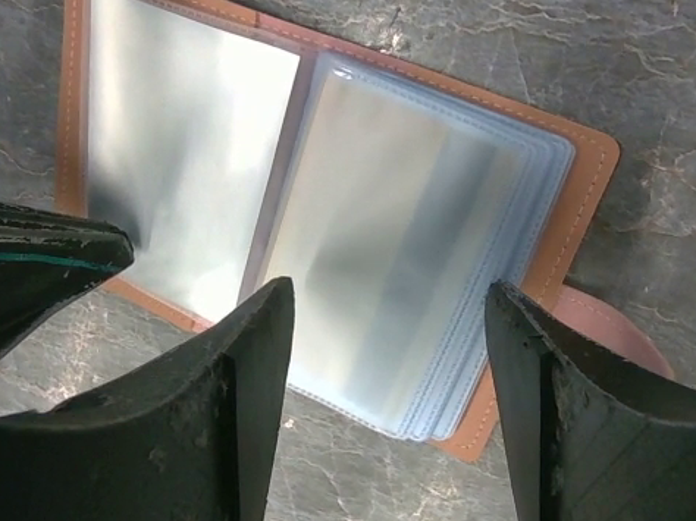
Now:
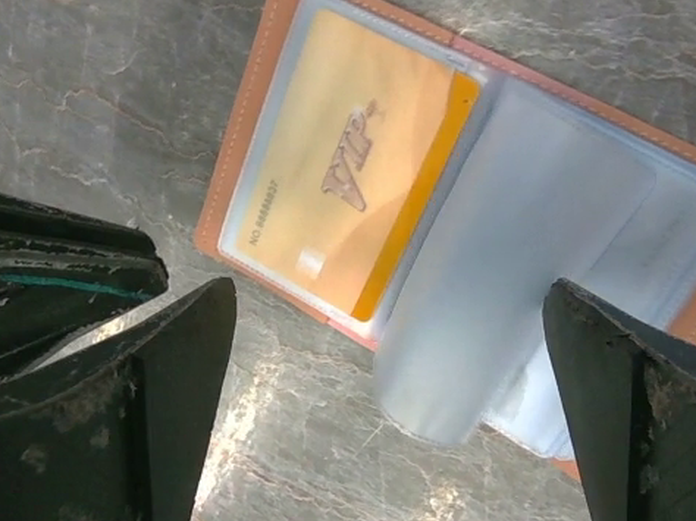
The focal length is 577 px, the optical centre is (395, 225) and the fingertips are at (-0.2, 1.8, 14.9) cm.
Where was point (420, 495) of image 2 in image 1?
[327, 496]
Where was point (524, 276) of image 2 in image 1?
[380, 256]
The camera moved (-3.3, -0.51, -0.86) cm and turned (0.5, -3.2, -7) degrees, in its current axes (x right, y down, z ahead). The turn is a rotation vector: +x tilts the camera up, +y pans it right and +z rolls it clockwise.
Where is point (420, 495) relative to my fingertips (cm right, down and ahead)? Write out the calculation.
Same point in image 1: (327, 496)
Lens distortion: small
With the camera's turn undone = (327, 496) rotated by (-0.5, 3.2, 7) degrees = (327, 492)
Parallax in x = 327 - 420 = -93 px
Pixels from centre = 327 - 395 = -68 px
Depth = (focal length * move right - pixels from centre * move ahead) / parallax = (577 * (-3.3) - (-68) * (-0.86)) / (-93) = (-1904.1 - 58.48) / (-93) = -1962.58 / (-93) = 21.1 cm
Right of the camera = (x - centre x) * depth / focal length = (420 - 395) * 21.1 / 577 = 0.9 cm
Down from the camera = (y - centre y) * depth / focal length = (495 - 225) * 21.1 / 577 = 9.9 cm
From the fingertips = (right, down, depth) - fingertips = (0.9, 9.9, 21.1) - (-0.2, 1.8, 14.9) = (1.1, 8.1, 6.2) cm
Would closing now pinch that exact spot? no
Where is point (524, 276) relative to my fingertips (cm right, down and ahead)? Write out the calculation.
Same point in image 1: (380, 256)
Lens distortion: small
With the camera's turn undone = (380, 256) rotated by (-0.5, 3.2, 7) degrees = (408, 261)
Parallax in x = 408 - 524 = -116 px
Pixels from centre = 408 - 395 = 13 px
Depth = (focal length * move right - pixels from centre * move ahead) / parallax = (577 * (-3.3) - 13 * (-0.86)) / (-116) = (-1904.1 - (-11.18)) / (-116) = -1892.92 / (-116) = 16.3 cm
Right of the camera = (x - centre x) * depth / focal length = (524 - 395) * 16.3 / 577 = 3.6 cm
Down from the camera = (y - centre y) * depth / focal length = (276 - 225) * 16.3 / 577 = 1.4 cm
From the fingertips = (right, down, depth) - fingertips = (3.6, 1.4, 16.3) - (-0.2, 1.8, 14.9) = (3.8, -0.4, 1.4) cm
Would closing now pinch that exact spot? maybe
